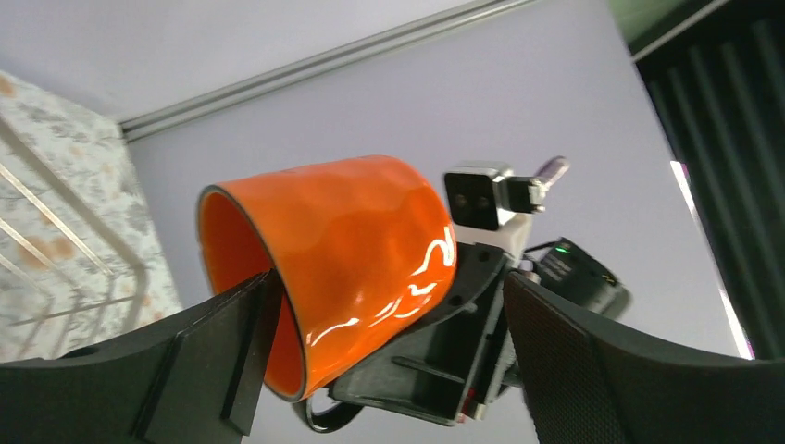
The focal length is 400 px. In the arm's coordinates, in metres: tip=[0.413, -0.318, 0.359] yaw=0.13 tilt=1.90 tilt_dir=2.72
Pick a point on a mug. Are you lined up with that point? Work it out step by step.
Mug: pixel (342, 240)
Where the gripper would land if lowered vertically: left of the picture
Error right in the picture: about -0.016 m, ignoring height (the point only appears right of the landing spot because of the viewpoint)
Error up in the picture: about -0.014 m
Picture right, in the arm's axes = (cos(yaw), sin(yaw)) = (cos(0.13), sin(0.13)) = (0.992, 0.130)
Picture up, in the arm's axes = (-sin(yaw), cos(yaw)) = (-0.130, 0.992)
Move = error right * picture right + error up * picture up = -0.016 * (0.992, 0.130) + (-0.014) * (-0.130, 0.992) = (-0.014, -0.016) m
New position = tip + move = (0.413, -0.318) + (-0.014, -0.016) = (0.399, -0.334) m
Distance to move = sqrt((-0.014)^2 + (-0.016)^2) = 0.021 m
Lined up (within 0.02 m)? 0.021 >= 0.02, so no
